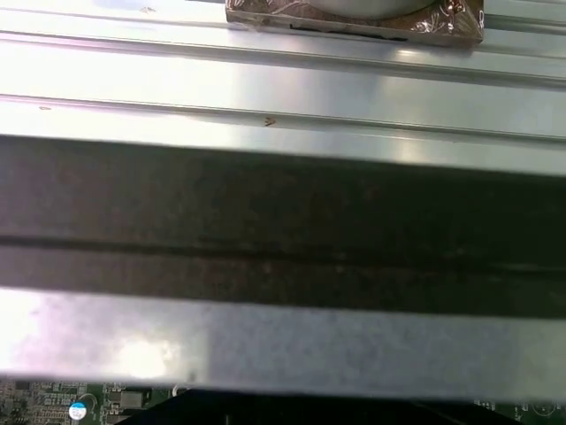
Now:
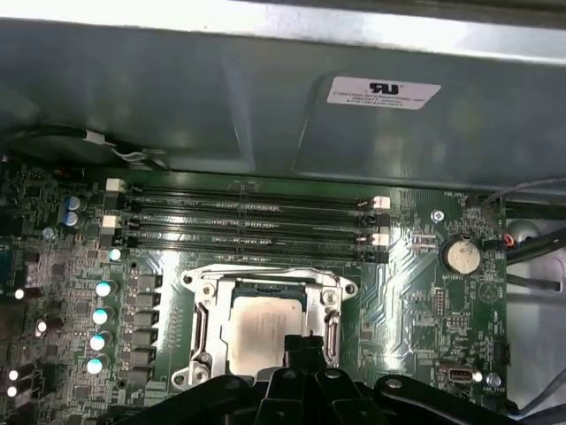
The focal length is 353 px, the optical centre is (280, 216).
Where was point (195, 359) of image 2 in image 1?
out of view
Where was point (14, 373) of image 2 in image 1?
out of view
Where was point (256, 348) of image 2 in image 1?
out of view
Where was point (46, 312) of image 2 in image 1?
out of view
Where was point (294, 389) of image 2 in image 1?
on the gripper
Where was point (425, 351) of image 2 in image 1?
out of view
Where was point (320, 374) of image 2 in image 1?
on the gripper
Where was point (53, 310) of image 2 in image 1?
out of view
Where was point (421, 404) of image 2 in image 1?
on the gripper
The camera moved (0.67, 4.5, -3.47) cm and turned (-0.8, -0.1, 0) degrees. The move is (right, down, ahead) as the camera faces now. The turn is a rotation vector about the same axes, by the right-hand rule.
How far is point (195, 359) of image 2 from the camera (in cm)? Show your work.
In image 1: out of view, so can't triangulate
Depth by eye ≈ 19.4 cm
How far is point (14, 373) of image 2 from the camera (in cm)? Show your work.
In image 1: out of view, so can't triangulate
Depth by eye ≈ 18.2 cm
